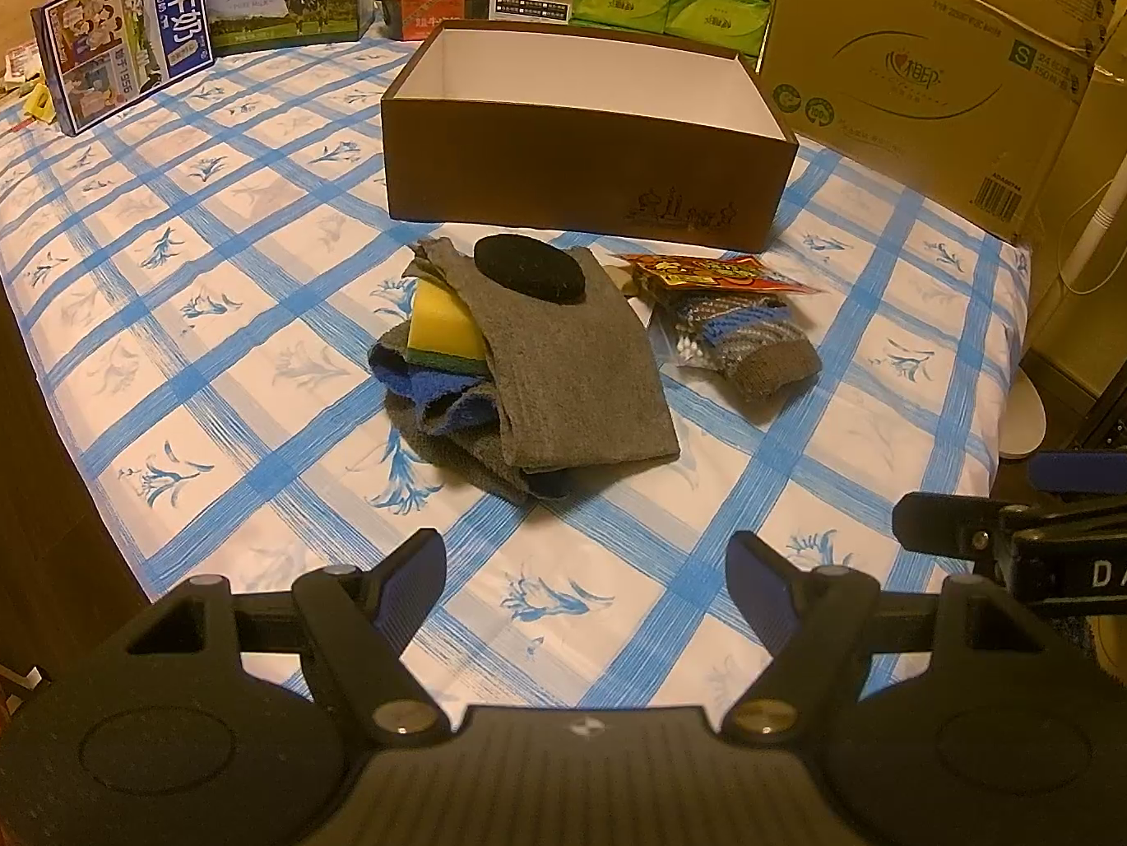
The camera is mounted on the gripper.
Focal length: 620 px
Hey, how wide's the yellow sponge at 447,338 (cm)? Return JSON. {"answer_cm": 4.0}
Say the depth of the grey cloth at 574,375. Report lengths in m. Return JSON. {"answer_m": 0.349}
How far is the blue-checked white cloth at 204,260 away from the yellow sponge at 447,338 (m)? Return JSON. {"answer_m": 0.299}
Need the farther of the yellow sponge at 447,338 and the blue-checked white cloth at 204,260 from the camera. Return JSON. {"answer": "blue-checked white cloth"}
